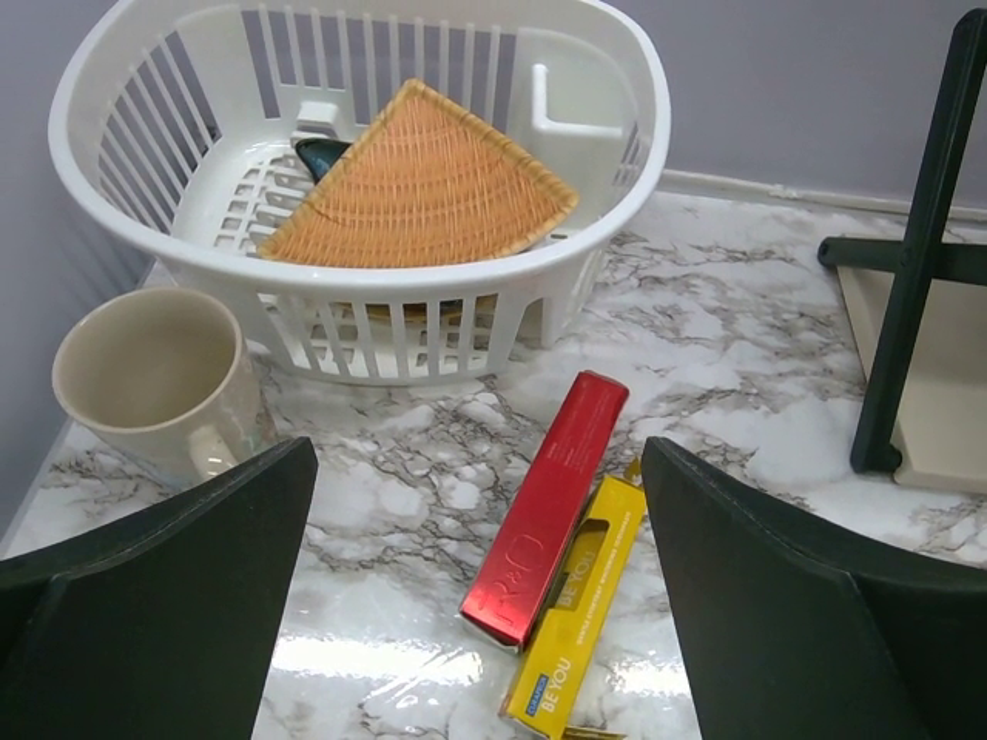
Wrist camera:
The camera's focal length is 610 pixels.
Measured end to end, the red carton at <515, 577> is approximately 18.6 centimetres.
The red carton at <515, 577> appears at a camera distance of 35.7 centimetres.
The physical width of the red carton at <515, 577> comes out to 4.1 centimetres.
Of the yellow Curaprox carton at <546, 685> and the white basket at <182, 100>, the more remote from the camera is the white basket.
